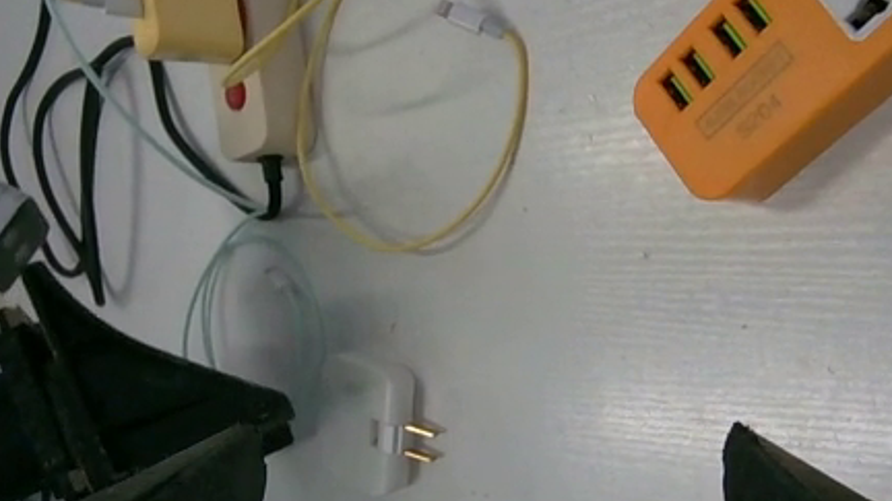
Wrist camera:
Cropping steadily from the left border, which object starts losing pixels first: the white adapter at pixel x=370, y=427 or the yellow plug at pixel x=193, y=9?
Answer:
the yellow plug
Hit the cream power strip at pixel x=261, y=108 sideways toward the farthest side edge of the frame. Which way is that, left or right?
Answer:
right
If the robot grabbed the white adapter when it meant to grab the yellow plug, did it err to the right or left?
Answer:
right
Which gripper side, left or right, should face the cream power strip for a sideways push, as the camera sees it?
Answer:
left
